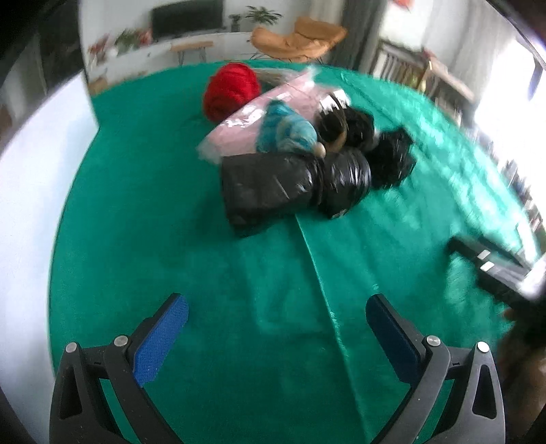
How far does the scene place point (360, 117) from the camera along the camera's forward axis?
0.547ft

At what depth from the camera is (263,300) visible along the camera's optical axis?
11.6 cm

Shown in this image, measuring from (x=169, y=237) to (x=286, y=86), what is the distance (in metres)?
0.190

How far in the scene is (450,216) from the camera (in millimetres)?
175

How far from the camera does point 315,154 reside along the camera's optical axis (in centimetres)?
12.8

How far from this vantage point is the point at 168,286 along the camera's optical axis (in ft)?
0.364

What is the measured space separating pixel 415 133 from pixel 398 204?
21.2 cm

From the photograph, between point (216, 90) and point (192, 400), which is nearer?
point (192, 400)

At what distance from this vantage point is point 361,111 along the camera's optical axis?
0.170 metres

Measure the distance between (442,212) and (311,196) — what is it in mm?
169

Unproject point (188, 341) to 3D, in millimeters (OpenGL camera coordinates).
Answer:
(-48, -59, -98)

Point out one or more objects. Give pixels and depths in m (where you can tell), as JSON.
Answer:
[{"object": "red yarn ball", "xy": [230, 88], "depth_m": 0.164}, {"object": "white board", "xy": [24, 204]}, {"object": "black box", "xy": [267, 185], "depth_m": 0.113}, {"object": "green cloth", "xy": [239, 273], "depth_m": 0.122}]

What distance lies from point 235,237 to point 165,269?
0.163ft

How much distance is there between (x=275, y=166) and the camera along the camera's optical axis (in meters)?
0.117

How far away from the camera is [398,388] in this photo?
92 millimetres

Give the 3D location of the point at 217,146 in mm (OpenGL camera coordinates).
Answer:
(-48, 72, -158)

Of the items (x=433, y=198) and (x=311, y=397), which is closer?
(x=311, y=397)

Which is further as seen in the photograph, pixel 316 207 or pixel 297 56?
pixel 297 56
